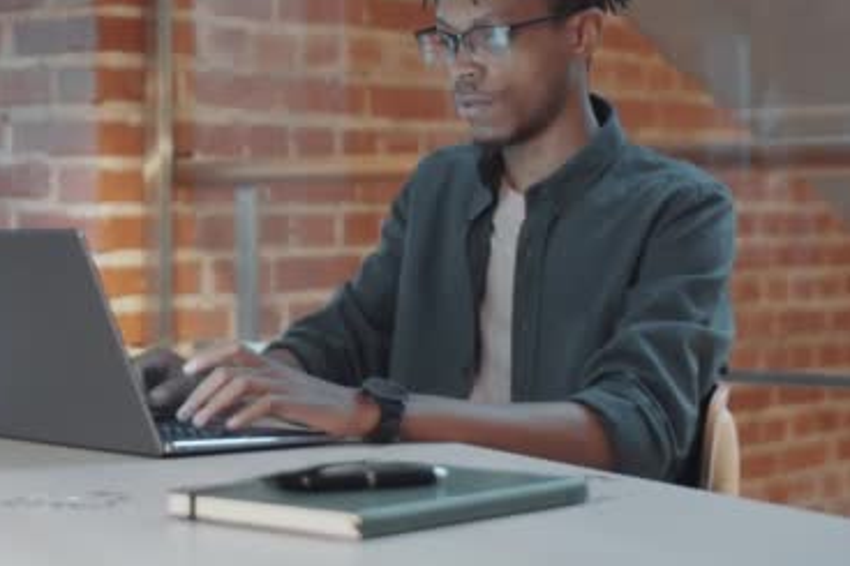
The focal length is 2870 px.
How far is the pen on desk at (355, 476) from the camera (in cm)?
226.3
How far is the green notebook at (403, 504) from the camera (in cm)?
222.6
